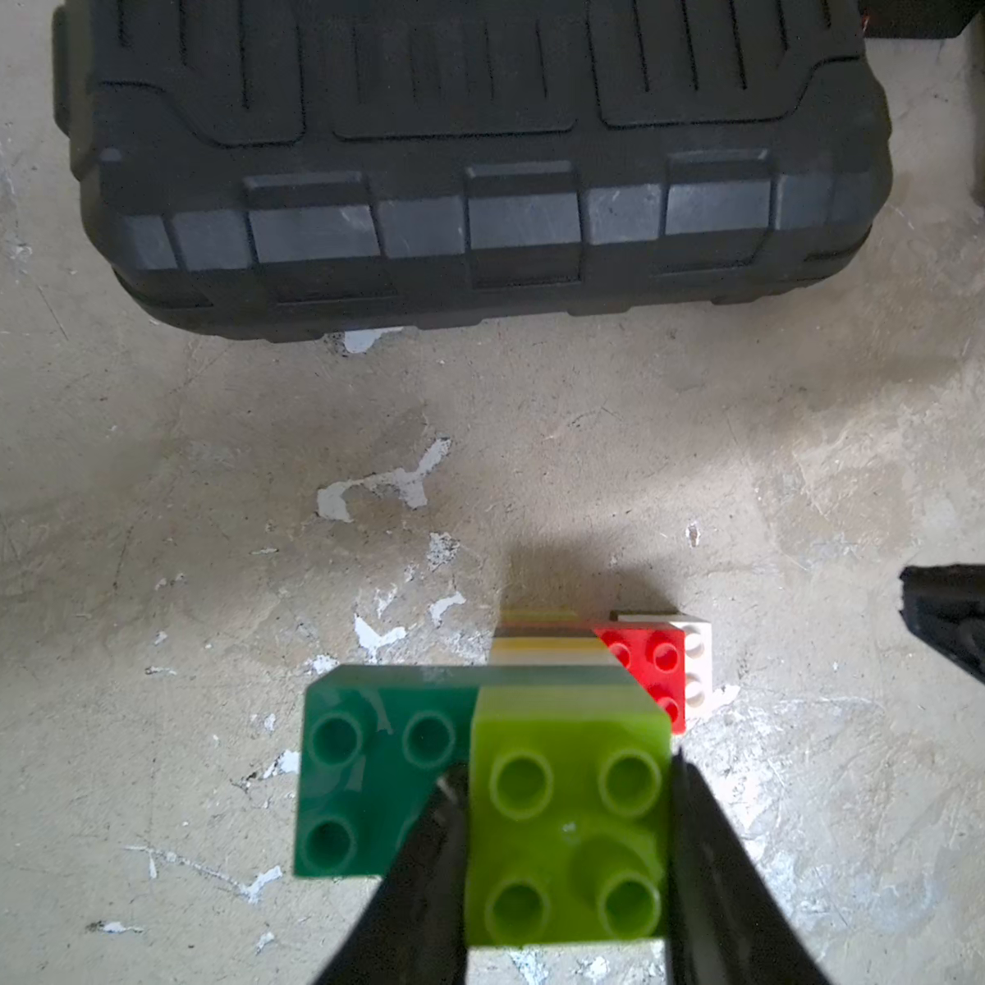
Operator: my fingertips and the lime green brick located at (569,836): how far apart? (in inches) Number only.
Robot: 0.5
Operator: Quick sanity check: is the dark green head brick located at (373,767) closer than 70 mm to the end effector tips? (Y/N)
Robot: Y
